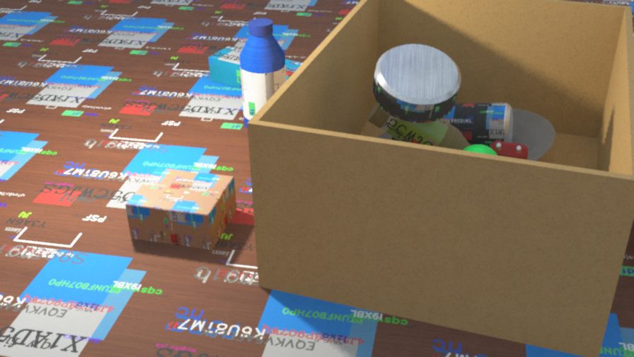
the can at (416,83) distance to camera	71.3 cm
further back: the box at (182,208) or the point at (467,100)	the point at (467,100)
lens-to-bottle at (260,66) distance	90.3 cm
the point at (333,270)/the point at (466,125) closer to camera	the point at (333,270)
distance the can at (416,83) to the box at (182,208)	25.9 cm
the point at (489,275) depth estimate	59.4 cm
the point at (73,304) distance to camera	66.8 cm
